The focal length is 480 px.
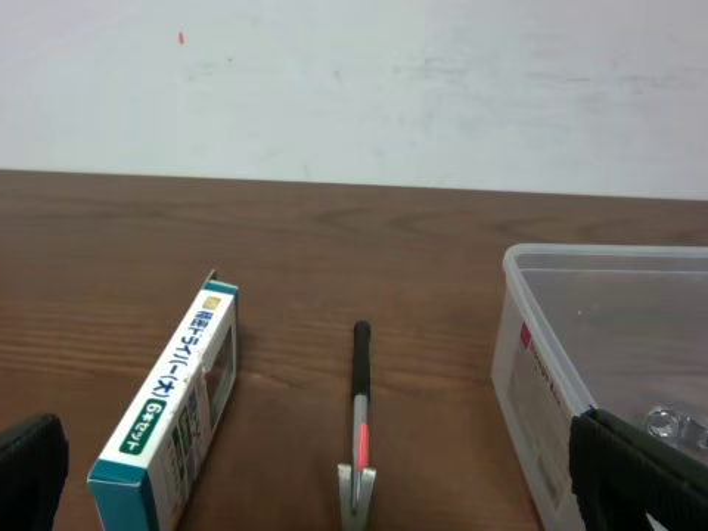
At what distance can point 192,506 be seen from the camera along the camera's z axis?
24.9 centimetres

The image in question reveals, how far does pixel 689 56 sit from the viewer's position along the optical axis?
51.2 centimetres

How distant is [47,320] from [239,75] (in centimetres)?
32.9

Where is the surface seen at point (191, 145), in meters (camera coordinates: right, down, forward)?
(-0.203, -0.149, 0.585)

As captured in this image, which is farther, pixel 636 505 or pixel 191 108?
pixel 191 108

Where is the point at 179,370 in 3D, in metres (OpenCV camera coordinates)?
(-0.085, 0.051, 0.228)

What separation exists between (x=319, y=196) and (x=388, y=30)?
0.20 m

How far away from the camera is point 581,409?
0.19m

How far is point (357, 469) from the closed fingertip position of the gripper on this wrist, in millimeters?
131

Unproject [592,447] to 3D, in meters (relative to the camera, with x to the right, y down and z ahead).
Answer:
(0.043, 0.033, 0.088)

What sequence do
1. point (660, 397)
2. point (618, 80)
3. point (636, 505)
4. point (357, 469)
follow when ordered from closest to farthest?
point (636, 505) < point (357, 469) < point (660, 397) < point (618, 80)

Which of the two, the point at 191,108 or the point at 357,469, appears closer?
the point at 357,469

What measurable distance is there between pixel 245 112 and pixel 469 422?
42.7 centimetres

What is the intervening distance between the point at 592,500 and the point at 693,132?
61.4 centimetres

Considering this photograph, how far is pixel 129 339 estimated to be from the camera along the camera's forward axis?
0.35 meters

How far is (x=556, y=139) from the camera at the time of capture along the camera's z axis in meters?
0.57

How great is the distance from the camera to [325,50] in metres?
0.52

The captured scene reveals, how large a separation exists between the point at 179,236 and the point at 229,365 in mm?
241

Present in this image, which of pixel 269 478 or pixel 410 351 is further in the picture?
pixel 410 351

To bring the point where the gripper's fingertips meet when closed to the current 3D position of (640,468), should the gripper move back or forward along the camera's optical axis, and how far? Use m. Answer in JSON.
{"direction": "back", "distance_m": 0.021}

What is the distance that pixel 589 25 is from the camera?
19.60 inches

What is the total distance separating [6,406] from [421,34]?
492 millimetres

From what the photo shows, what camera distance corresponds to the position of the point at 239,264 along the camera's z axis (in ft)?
1.48

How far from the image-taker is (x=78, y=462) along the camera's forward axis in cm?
26.6

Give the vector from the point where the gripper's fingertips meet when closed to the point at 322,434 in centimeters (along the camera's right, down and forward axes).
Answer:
(-1.5, 7.0, 19.8)

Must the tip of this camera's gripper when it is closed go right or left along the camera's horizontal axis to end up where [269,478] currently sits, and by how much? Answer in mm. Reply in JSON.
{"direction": "left", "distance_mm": 43}

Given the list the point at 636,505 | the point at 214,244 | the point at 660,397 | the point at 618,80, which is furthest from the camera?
the point at 618,80
